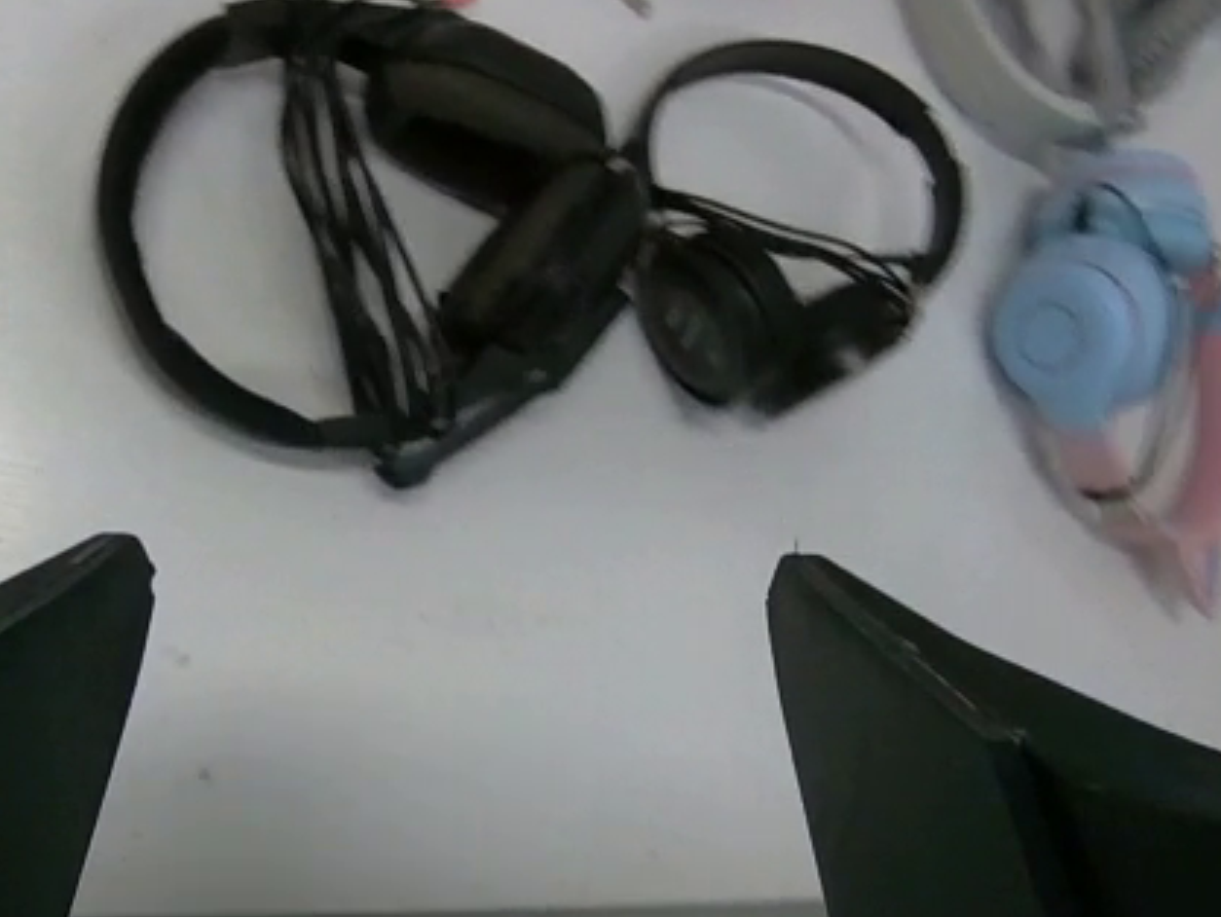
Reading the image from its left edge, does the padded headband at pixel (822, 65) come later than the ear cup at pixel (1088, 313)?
No.

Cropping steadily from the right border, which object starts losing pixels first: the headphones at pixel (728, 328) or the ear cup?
The ear cup.

